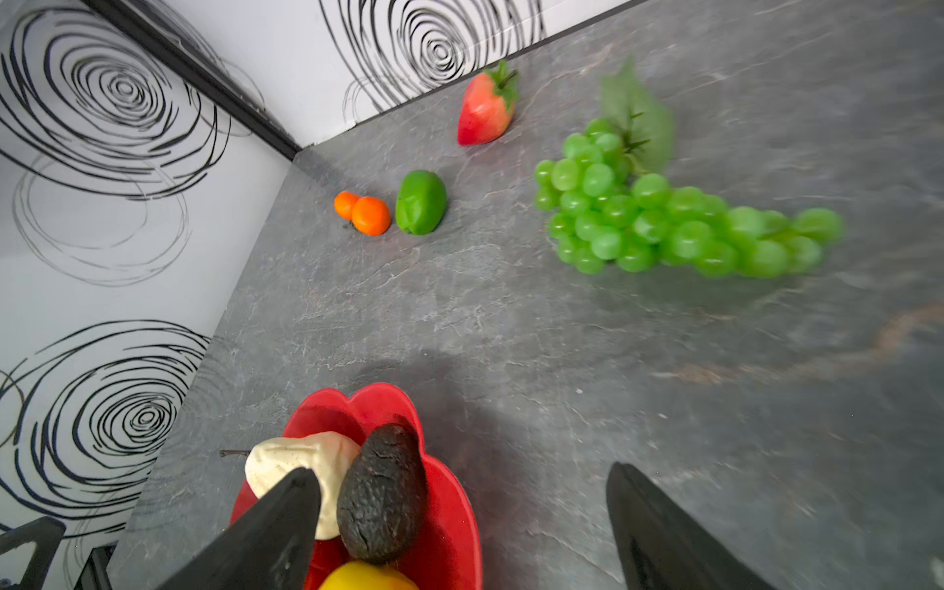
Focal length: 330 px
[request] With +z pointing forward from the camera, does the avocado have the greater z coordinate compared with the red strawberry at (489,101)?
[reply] no
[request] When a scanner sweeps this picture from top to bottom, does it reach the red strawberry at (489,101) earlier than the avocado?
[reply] yes
